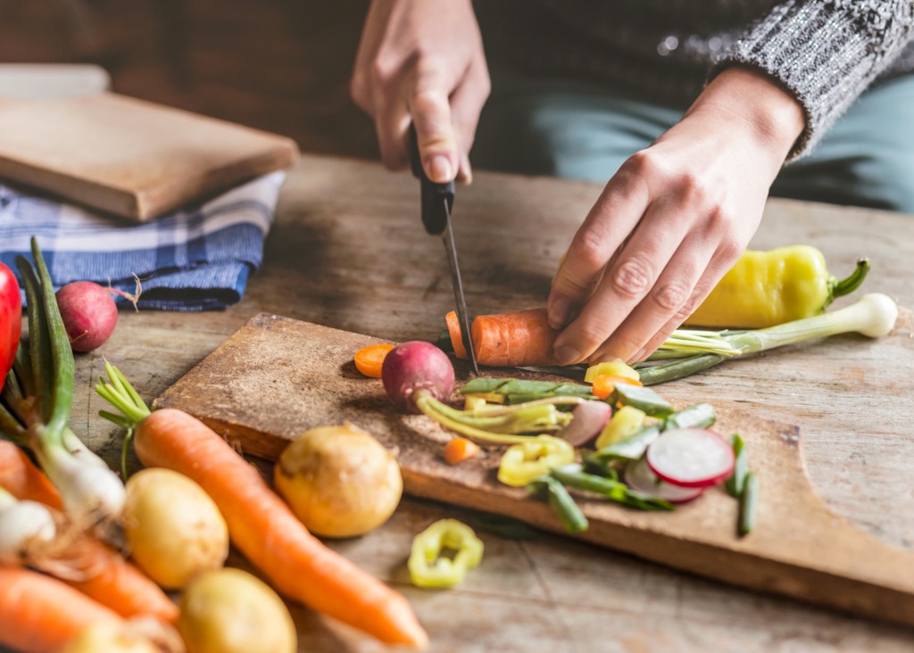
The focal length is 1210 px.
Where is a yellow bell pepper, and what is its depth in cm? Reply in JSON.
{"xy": [774, 289], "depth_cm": 71.2}
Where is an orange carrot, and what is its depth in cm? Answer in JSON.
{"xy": [507, 338], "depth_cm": 65.9}
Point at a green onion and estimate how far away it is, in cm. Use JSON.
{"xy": [764, 340], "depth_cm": 68.8}
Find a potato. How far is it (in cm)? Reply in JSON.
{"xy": [339, 481], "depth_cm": 54.4}
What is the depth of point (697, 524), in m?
0.55
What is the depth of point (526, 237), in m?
0.83
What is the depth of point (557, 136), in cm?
89.9
